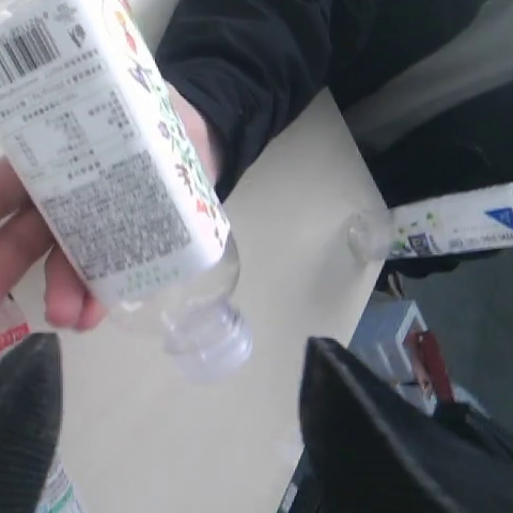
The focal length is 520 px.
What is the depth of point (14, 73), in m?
0.148
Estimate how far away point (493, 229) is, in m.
0.516
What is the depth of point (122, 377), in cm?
36.8
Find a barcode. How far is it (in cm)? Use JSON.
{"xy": [21, 50], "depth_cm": 14.5}
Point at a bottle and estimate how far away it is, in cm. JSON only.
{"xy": [480, 219], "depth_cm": 52.2}
